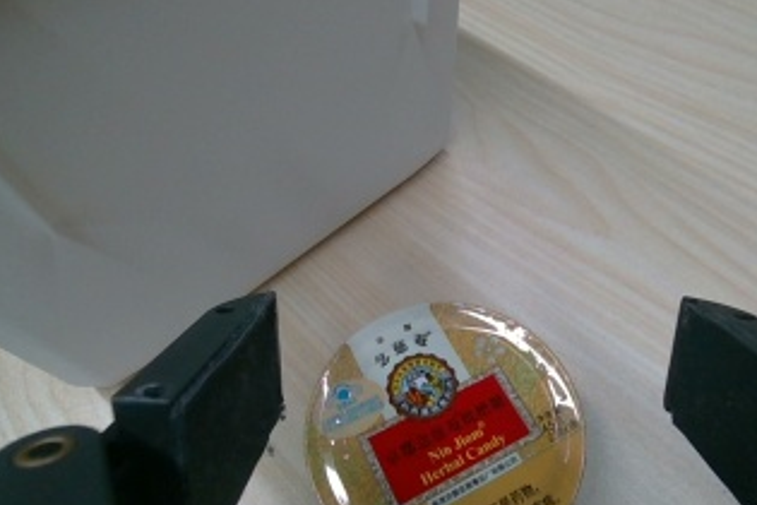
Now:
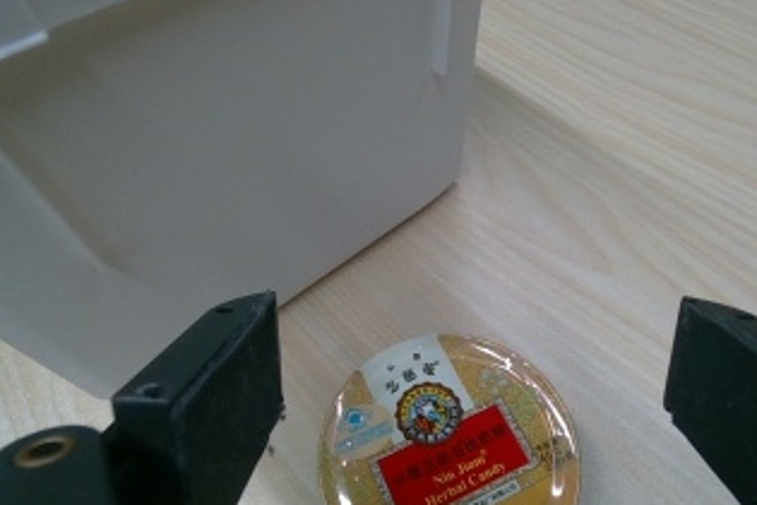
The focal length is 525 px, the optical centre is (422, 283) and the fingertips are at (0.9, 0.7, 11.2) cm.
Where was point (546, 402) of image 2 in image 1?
[547, 370]
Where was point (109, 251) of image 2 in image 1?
[66, 223]
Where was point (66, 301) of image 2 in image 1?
[21, 278]
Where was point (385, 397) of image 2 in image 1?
[375, 371]
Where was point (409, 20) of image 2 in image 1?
out of view
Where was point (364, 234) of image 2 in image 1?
[348, 204]
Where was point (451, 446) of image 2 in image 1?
[446, 419]
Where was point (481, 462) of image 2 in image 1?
[479, 435]
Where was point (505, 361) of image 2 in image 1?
[502, 328]
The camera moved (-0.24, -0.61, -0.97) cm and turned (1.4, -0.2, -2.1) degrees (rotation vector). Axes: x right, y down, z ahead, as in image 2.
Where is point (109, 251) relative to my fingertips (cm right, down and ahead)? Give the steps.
In image 1: (66, 223)
Lens distortion: small
Corrected for the turn = (66, 223) rotated by (-1.4, 0.2, 2.1) degrees = (72, 223)
Shift in x = 72 - 109 = -37 px
Pixels from centre = 72 - 422 = -350 px
Depth = (focal length * move right - pixels from centre * move ahead) / shift = (525 * (-0.24) - (-350) * (-0.97)) / (-37) = (-126 - 339.5) / (-37) = -465.5 / (-37) = 12.6 cm
Right of the camera = (x - centre x) * depth / focal length = (109 - 422) * 12.6 / 525 = -7.5 cm
Down from the camera = (y - centre y) * depth / focal length = (251 - 283) * 12.6 / 525 = -0.8 cm
Offset = (right, down, depth) - fingertips = (-7.5, -0.8, 12.6) - (0.9, 0.7, 11.2) = (-8.4, -1.5, 1.4) cm
Between the fingers? no
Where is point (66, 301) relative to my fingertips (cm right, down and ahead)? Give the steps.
In image 1: (21, 278)
Lens distortion: small
Corrected for the turn = (21, 278) rotated by (-1.4, 0.2, 2.1) degrees = (24, 276)
Shift in x = 24 - 66 = -42 px
Pixels from centre = 24 - 422 = -398 px
Depth = (focal length * move right - pixels from centre * move ahead) / shift = (525 * (-0.24) - (-398) * (-0.97)) / (-42) = (-126 - 386.06) / (-42) = -512.06 / (-42) = 12.2 cm
Right of the camera = (x - centre x) * depth / focal length = (66 - 422) * 12.2 / 525 = -8.3 cm
Down from the camera = (y - centre y) * depth / focal length = (301 - 283) * 12.2 / 525 = 0.4 cm
Offset = (right, down, depth) - fingertips = (-8.3, 0.4, 12.2) - (0.9, 0.7, 11.2) = (-9.2, -0.3, 1.0) cm
Between the fingers? no
